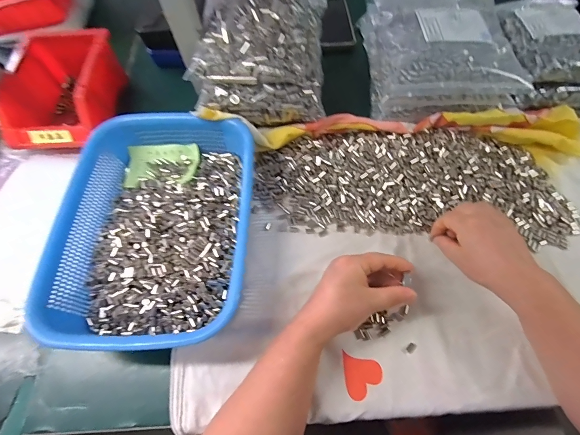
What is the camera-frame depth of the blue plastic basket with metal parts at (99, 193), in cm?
38.7
